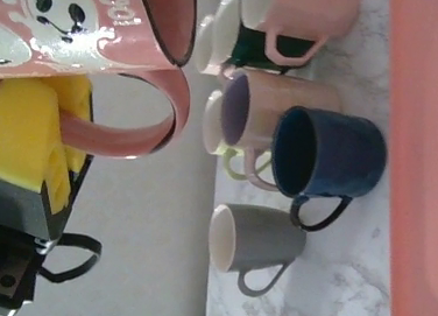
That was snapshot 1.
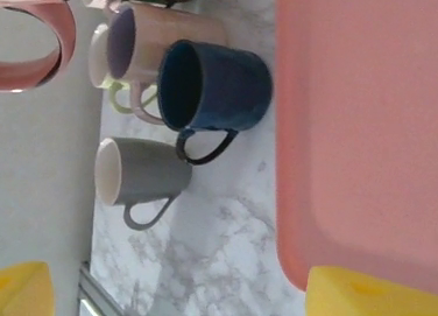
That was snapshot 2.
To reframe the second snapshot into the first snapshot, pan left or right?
left
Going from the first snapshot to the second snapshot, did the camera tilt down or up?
down
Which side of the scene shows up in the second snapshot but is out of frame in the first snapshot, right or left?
right
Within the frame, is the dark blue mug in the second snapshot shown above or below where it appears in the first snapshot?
above
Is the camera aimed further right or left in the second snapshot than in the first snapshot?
right
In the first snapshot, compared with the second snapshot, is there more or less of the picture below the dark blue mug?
less
